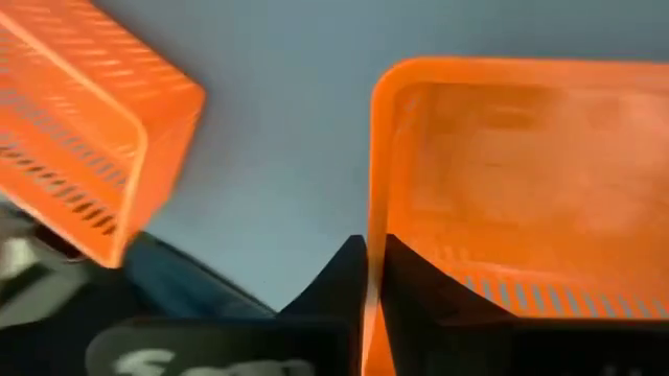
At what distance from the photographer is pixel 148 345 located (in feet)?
0.12

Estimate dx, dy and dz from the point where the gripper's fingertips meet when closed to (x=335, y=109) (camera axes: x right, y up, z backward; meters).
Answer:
(-0.011, 0.055, -0.043)

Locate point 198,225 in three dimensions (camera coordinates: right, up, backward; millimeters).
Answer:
(-93, -24, -228)

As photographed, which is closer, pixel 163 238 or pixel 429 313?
pixel 429 313

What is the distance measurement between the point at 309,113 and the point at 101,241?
0.437 ft

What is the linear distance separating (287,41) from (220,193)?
103 mm

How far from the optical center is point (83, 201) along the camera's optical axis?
0.19 meters

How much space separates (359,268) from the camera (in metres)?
0.08

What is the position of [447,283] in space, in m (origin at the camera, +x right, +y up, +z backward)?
(0.024, -0.020, -0.072)

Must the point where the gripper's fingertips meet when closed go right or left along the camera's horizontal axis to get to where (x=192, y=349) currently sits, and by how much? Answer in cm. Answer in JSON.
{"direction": "left", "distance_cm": 2.6}

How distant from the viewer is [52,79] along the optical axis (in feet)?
0.67

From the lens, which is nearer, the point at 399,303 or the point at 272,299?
the point at 399,303

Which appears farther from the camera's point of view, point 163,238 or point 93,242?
point 163,238

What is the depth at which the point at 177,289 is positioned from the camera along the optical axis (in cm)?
26.3

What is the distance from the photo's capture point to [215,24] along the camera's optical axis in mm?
153

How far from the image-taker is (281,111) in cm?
16.3

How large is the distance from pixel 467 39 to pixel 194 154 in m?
0.15

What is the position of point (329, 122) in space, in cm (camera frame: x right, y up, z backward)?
(-0.3, 3.1, -15.6)

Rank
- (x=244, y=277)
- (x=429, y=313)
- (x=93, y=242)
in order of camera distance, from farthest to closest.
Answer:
(x=244, y=277) > (x=93, y=242) > (x=429, y=313)

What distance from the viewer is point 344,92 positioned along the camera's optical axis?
14.7 cm

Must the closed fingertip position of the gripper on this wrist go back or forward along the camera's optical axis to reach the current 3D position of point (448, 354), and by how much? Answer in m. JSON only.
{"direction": "back", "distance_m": 0.057}

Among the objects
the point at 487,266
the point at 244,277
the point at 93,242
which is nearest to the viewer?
the point at 487,266

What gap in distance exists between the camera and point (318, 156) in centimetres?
16.8

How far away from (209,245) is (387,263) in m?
0.18

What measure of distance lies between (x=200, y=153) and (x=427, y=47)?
0.14 m

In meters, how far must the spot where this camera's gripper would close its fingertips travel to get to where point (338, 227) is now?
0.08

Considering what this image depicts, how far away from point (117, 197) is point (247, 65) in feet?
0.39
